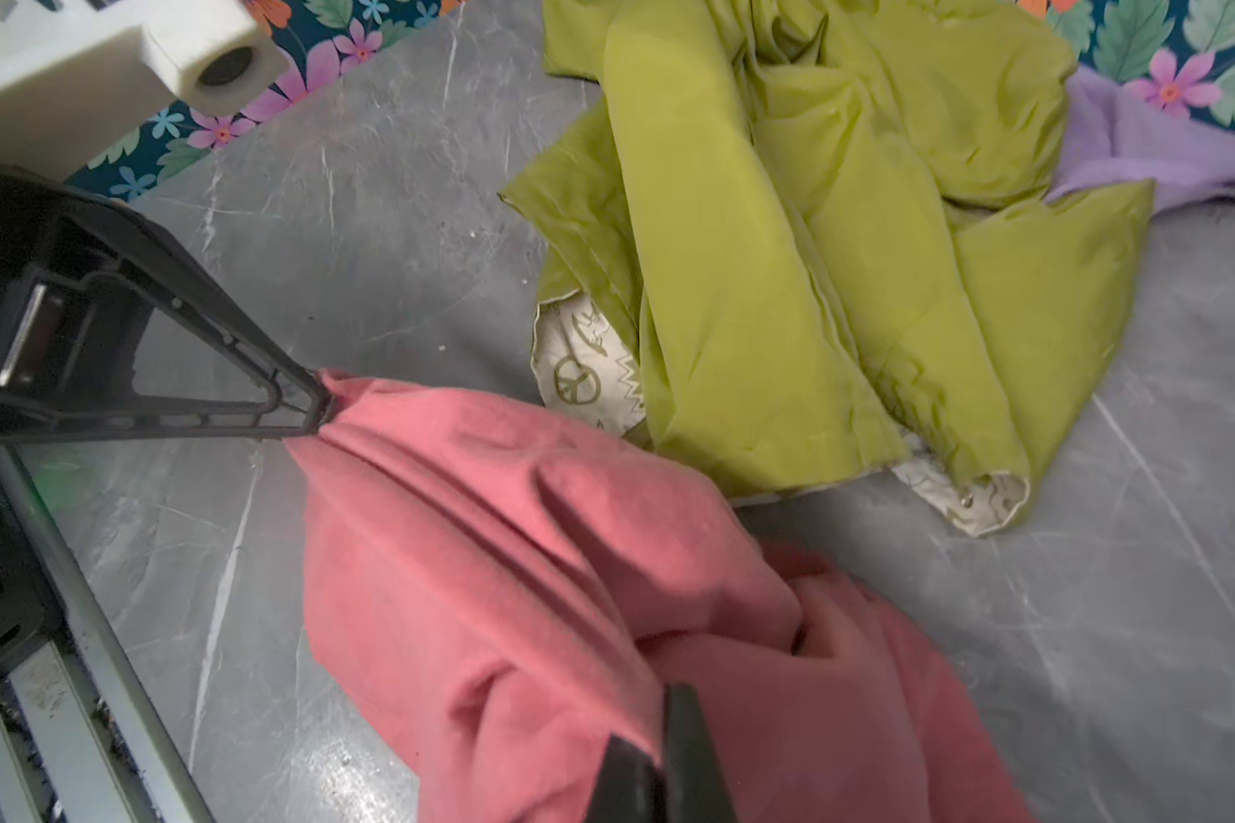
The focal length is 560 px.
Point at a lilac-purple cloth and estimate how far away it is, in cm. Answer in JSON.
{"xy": [1125, 140], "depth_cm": 41.4}
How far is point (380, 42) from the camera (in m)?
0.68
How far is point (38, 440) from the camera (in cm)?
15.6
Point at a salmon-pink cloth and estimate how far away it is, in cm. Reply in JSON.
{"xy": [535, 574], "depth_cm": 11.3}
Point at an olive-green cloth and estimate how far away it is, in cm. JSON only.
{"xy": [833, 108], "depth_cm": 32.6}
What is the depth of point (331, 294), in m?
0.42
